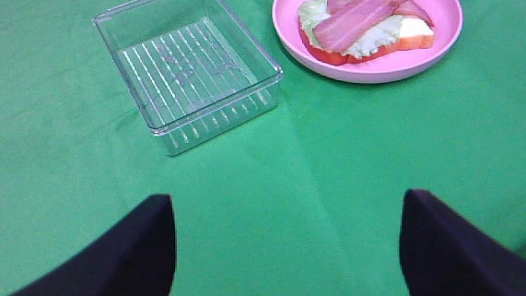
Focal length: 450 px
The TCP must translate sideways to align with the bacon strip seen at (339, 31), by 63 mm to the right.
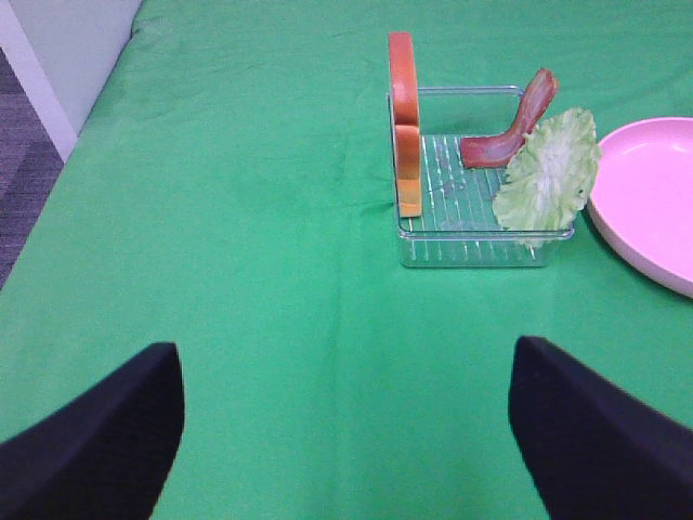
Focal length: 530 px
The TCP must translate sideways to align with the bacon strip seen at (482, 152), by 142 mm to the right.
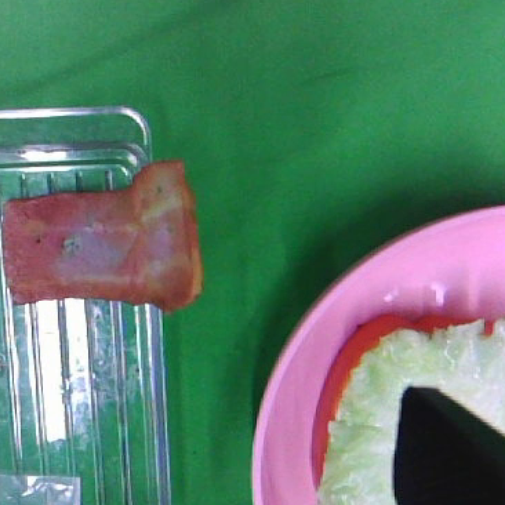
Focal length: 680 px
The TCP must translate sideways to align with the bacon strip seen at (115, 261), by 28 mm to the left.
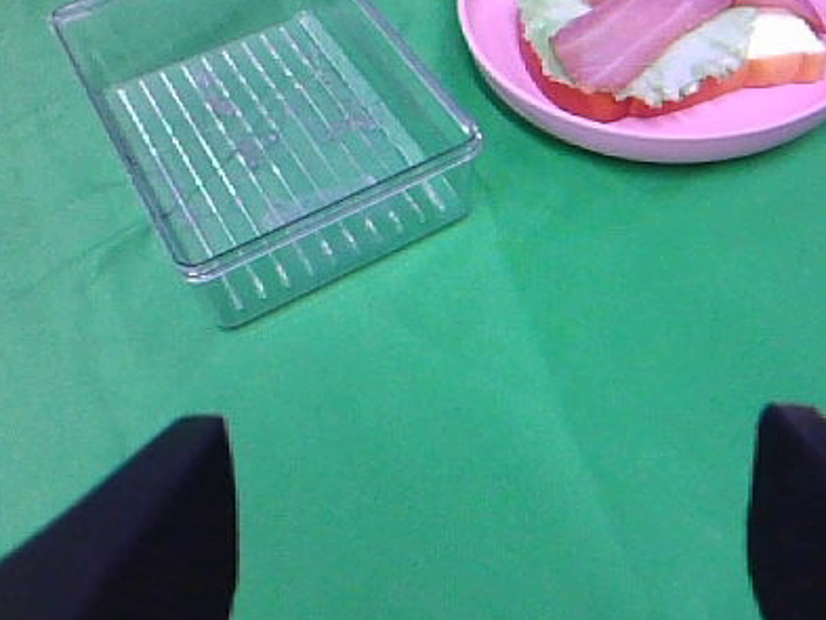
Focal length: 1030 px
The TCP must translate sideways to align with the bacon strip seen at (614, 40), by 65 mm to the right.
